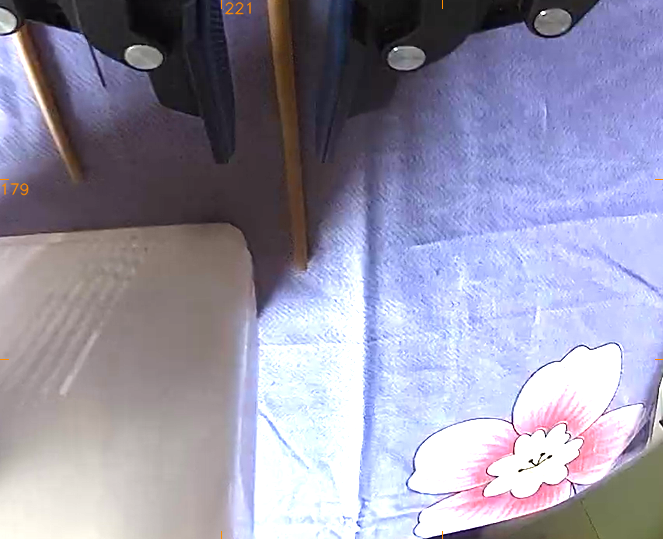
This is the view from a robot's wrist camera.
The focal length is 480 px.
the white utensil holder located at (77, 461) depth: 6 centimetres.
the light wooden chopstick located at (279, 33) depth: 14 centimetres.
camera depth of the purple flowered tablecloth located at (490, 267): 19 centimetres.
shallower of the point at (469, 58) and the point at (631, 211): The point at (469, 58).
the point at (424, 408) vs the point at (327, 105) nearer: The point at (327, 105).
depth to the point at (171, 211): 16 centimetres.
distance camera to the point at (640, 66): 15 centimetres.
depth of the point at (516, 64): 15 centimetres.
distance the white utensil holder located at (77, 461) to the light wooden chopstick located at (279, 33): 13 centimetres.
